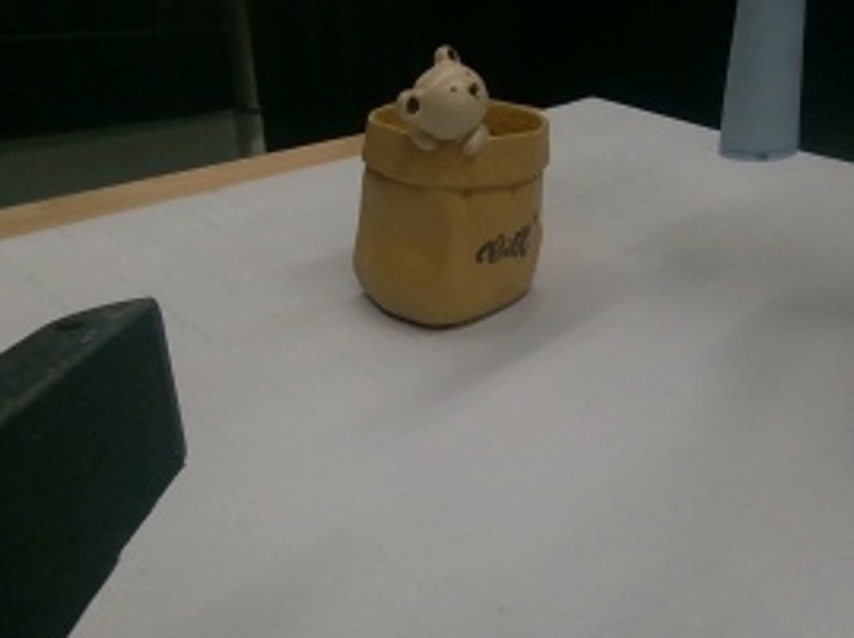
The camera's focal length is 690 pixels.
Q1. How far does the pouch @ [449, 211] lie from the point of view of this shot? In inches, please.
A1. Roughly 10.4 in.

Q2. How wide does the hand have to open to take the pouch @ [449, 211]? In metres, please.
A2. Roughly 0.072 m.

